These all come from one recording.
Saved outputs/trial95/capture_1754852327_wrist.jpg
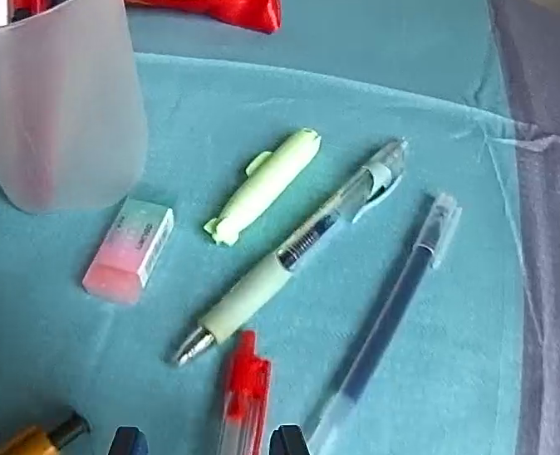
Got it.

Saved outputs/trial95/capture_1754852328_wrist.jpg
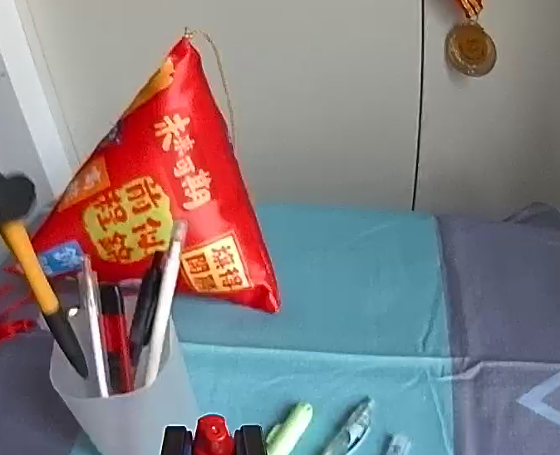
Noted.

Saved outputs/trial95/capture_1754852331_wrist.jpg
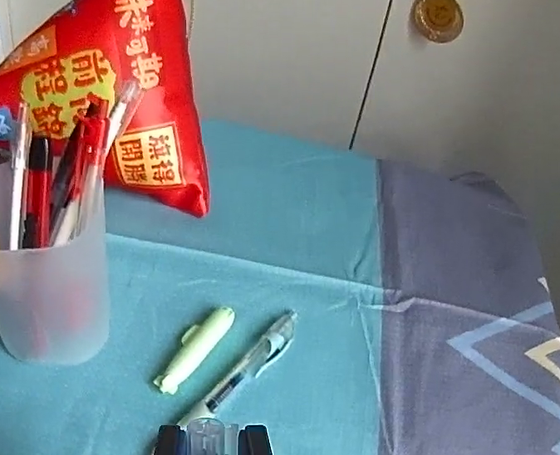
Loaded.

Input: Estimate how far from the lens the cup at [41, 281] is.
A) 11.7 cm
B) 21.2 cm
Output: B
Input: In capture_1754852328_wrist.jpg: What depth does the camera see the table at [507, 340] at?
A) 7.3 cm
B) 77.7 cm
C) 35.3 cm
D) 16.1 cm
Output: C
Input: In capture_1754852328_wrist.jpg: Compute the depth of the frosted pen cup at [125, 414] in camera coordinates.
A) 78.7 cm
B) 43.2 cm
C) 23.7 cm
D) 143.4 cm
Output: C
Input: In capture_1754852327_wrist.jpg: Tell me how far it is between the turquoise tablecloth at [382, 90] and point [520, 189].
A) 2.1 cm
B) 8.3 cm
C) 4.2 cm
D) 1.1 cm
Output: B
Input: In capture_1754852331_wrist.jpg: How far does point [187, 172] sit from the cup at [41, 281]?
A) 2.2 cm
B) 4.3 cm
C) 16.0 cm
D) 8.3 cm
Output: C
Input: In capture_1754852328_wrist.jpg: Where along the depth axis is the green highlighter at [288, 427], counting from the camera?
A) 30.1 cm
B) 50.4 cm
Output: A
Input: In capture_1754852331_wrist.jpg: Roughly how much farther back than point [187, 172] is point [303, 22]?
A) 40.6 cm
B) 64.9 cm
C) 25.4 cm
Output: C
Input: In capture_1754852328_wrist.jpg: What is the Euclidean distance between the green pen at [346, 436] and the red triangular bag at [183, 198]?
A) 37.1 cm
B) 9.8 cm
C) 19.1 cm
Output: C
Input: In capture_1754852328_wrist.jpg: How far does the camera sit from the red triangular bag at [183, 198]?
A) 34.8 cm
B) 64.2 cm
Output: A
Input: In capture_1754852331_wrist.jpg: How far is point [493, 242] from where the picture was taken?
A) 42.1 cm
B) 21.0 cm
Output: A
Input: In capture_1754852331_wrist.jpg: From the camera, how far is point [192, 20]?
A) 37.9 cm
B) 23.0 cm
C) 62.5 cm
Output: C
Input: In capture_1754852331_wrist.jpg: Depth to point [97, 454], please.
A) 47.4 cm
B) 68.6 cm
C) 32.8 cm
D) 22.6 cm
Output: D
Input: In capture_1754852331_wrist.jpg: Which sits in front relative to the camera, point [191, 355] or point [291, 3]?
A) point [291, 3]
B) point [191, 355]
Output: B
